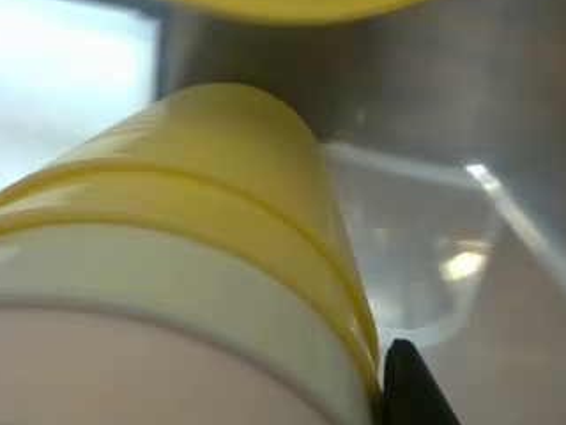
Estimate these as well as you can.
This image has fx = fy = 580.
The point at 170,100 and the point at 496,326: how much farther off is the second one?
about 4.1 cm
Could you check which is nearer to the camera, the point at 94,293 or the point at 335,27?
the point at 94,293
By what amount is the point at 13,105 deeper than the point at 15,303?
about 12.3 cm
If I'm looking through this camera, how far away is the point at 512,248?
about 19.6 cm
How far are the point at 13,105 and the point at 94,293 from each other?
about 14.5 cm
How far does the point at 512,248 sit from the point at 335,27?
about 9.8 cm
